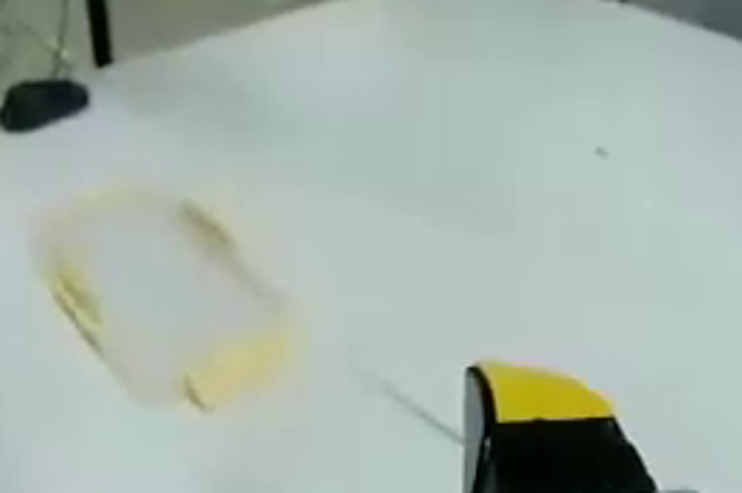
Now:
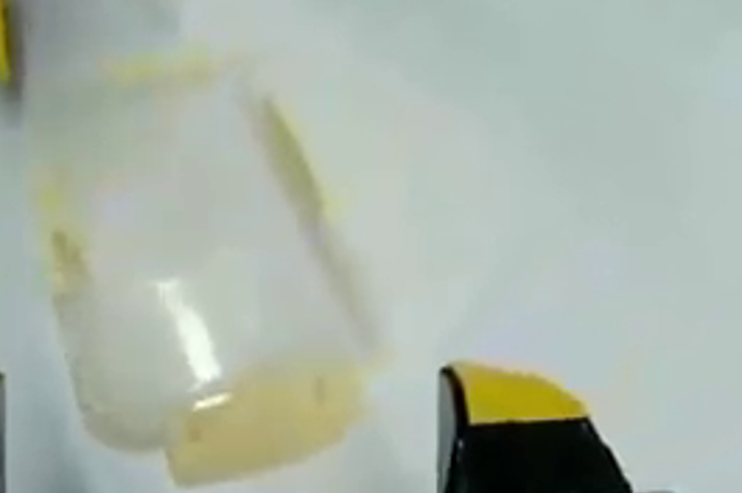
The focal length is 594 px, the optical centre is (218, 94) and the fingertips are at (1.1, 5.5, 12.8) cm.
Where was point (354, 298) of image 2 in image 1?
[288, 316]
